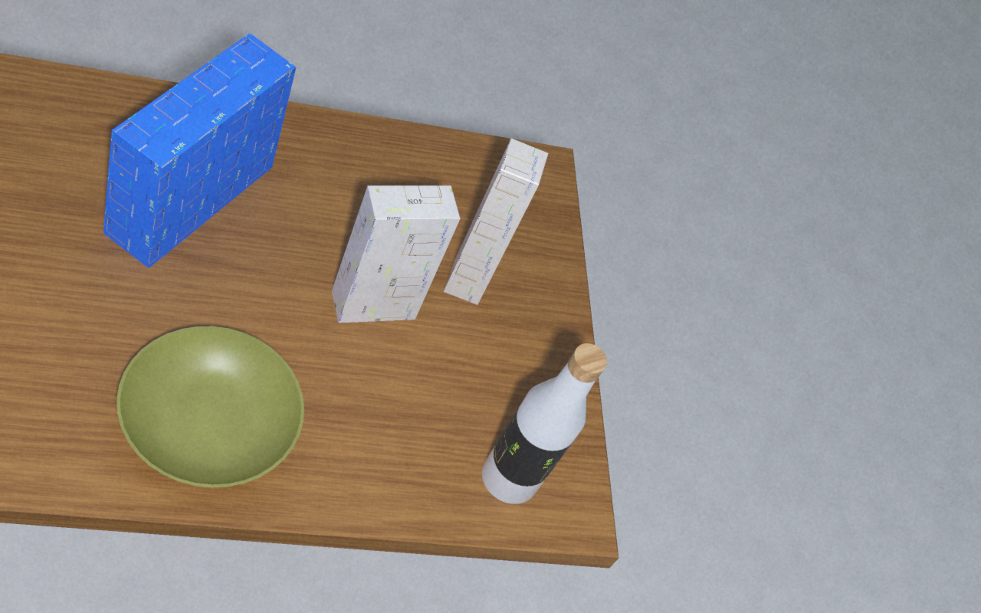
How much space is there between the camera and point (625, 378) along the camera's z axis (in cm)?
233.0

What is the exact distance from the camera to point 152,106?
1198mm

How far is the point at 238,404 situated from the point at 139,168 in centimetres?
24.4

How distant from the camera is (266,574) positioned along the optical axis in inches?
75.64

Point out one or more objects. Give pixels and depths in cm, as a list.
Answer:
- bowl (210, 406): 121.8 cm

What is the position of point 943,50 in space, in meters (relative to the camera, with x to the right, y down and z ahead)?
(1.149, -0.650, 3.210)

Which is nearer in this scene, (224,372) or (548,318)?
(224,372)

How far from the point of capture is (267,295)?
51.71 inches

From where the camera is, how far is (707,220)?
2622mm

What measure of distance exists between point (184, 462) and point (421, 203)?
1.077 ft

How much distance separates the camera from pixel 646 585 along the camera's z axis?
82.78 inches

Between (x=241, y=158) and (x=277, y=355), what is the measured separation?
222 millimetres

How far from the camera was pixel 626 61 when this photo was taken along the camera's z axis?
9.273ft

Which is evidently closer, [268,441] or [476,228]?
[268,441]

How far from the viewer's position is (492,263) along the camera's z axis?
1.327m

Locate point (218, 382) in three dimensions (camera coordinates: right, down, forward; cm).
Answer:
(-26.5, 7.4, 123.5)

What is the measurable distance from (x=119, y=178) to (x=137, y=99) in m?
0.224

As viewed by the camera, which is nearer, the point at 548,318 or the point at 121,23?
the point at 548,318
